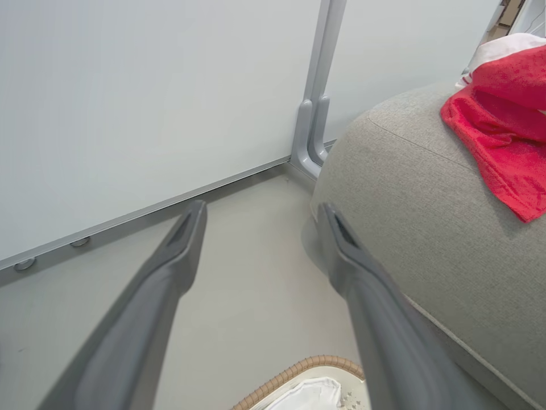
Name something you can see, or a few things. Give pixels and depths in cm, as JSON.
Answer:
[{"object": "grey post", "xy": [314, 114], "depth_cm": 74.9}, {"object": "pale wall panel", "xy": [89, 114], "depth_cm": 38.8}, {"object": "clothing", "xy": [527, 114], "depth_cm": 33.0}]

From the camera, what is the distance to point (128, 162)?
0.48m

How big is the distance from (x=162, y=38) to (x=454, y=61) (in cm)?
128.7

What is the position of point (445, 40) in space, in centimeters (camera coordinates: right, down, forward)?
(63.6, -60.7, 101.4)

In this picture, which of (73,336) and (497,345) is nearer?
(497,345)

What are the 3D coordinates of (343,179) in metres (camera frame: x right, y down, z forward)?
(0.114, -0.043, 0.456)

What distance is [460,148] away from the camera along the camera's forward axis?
0.36 m

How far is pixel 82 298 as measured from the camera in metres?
0.48

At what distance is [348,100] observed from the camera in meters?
0.84

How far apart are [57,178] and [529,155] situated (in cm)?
65.0

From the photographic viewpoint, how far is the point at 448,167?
357mm

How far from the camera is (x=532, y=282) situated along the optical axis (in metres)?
0.31

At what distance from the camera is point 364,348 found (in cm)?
7.5

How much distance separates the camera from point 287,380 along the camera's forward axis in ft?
1.01

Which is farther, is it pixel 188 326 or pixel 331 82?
pixel 331 82

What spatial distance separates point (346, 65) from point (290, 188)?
358 millimetres

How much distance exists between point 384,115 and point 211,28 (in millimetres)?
311

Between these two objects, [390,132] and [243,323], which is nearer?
[390,132]
